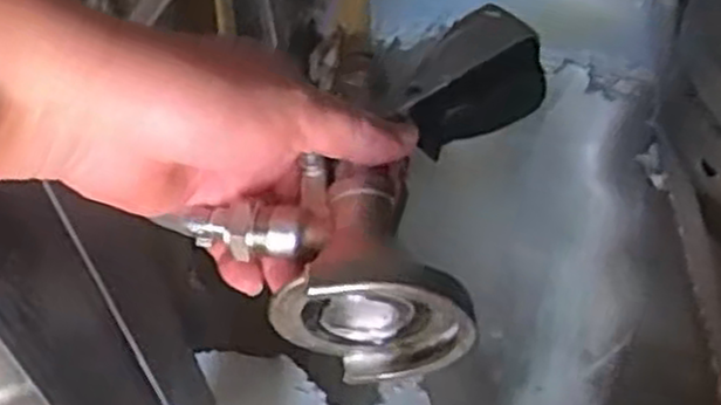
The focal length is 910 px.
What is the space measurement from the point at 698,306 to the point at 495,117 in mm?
614

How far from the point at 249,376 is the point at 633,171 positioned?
50.0 cm

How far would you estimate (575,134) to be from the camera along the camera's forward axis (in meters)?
1.129

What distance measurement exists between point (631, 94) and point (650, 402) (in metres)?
0.384

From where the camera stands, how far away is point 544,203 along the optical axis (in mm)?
1082

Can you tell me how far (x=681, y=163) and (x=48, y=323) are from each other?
2.374 feet

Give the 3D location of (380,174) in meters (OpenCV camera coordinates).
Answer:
(0.008, -0.010, 0.335)

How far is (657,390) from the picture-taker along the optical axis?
3.015 feet

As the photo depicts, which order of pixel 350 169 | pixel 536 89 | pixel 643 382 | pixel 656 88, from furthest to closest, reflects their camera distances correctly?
pixel 656 88
pixel 643 382
pixel 536 89
pixel 350 169

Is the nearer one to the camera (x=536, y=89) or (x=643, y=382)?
(x=536, y=89)

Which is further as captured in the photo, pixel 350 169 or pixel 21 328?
pixel 21 328

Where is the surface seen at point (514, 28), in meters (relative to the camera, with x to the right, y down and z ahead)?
(0.067, -0.075, 0.392)

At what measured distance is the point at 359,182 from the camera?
1.102 ft

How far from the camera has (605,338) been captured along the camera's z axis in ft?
3.085

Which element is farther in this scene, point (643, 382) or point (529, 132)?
point (529, 132)

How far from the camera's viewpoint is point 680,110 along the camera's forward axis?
1000 millimetres

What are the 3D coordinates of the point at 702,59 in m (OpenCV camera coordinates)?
(0.355, -0.149, 0.936)

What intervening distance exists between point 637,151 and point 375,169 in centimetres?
80.0

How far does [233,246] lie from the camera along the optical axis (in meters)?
0.370

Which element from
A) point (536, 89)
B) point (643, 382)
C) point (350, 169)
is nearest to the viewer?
point (350, 169)

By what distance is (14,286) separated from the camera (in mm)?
484

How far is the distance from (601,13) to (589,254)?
43.7 centimetres

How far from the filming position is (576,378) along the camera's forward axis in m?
0.882
